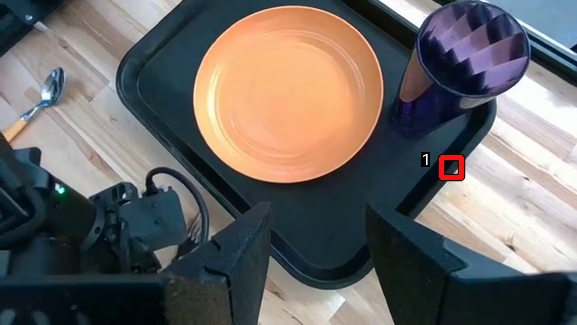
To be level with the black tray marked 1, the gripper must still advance 0.243 m.
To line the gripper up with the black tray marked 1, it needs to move 0.186 m right.
